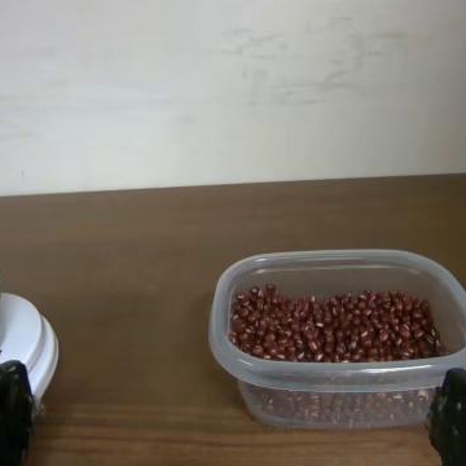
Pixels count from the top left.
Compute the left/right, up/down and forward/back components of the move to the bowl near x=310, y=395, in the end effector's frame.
right by 40 millimetres, down by 113 millimetres and forward by 108 millimetres

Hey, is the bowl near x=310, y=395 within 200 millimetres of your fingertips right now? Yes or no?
yes

